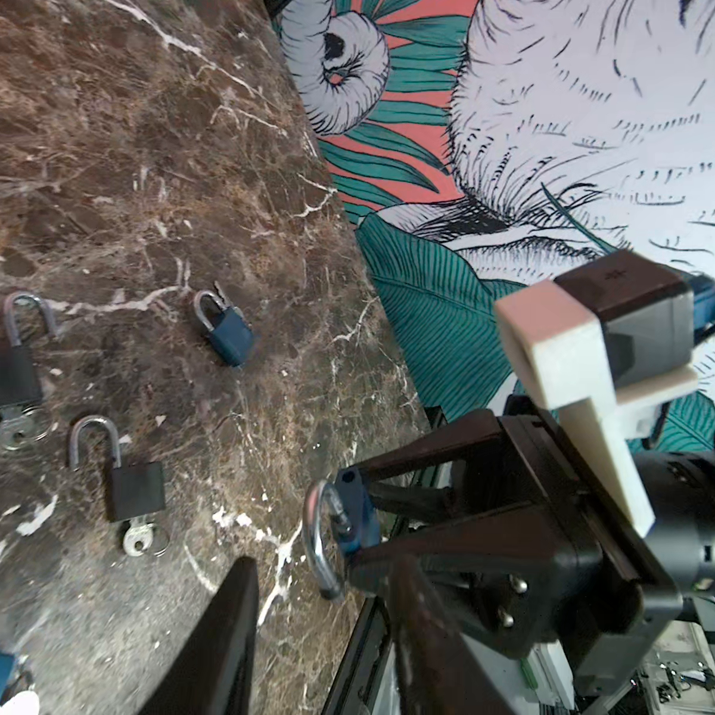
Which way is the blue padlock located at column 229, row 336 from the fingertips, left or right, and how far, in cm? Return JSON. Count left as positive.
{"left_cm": 7.0}
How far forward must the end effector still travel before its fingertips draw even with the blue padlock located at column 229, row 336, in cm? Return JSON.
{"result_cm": 23.9}
